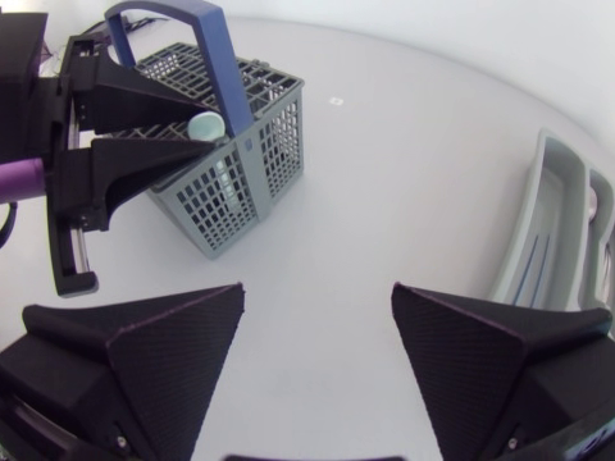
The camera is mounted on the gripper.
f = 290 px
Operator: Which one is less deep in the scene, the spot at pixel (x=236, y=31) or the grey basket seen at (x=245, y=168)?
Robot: The grey basket seen at (x=245, y=168) is nearer.
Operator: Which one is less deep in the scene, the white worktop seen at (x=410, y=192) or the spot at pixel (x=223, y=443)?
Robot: The spot at pixel (x=223, y=443) is nearer.
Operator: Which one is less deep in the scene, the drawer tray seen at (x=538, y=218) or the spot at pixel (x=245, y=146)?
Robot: The spot at pixel (x=245, y=146) is nearer.
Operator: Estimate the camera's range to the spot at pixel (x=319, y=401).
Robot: Roughly 20.9 cm.
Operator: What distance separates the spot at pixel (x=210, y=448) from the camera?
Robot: Looks like 18.8 cm.
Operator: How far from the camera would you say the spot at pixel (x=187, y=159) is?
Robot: Around 15.1 cm.
